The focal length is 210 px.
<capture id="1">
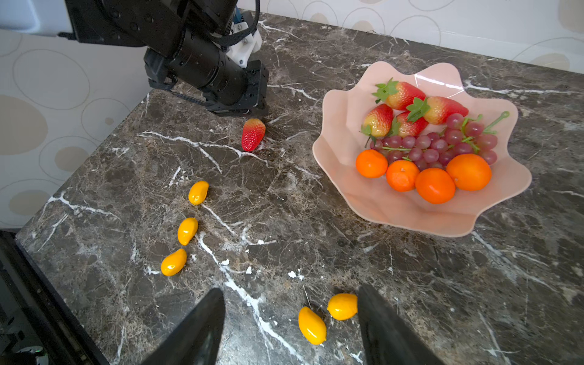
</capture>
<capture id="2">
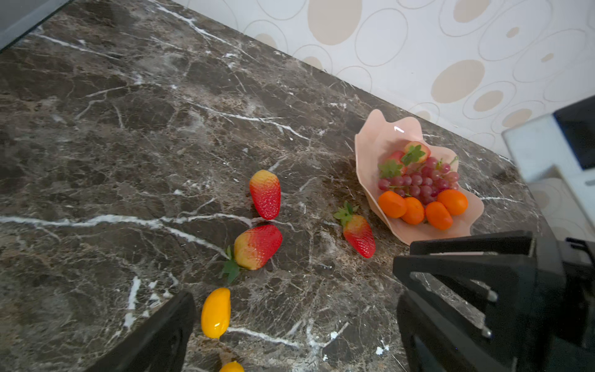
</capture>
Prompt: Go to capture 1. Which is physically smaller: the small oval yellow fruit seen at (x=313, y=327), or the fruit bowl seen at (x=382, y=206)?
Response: the small oval yellow fruit

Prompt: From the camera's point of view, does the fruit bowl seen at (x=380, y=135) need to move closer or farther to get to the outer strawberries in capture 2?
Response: closer

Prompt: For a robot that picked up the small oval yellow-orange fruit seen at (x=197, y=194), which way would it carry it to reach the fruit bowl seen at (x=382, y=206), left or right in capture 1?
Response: right

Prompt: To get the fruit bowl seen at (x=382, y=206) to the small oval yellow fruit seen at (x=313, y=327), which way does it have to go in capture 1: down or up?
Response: down

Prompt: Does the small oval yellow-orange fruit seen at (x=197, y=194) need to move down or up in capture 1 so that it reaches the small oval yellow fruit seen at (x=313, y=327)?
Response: down

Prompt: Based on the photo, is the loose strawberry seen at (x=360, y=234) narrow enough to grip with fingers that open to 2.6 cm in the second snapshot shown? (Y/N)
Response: N

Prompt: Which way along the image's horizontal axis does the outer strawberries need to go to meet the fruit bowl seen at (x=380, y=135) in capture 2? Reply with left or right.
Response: right

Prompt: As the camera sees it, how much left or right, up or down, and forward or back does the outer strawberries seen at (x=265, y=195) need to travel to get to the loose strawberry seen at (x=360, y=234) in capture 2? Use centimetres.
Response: right by 12.4 cm, then down by 5.2 cm, then forward by 2.4 cm

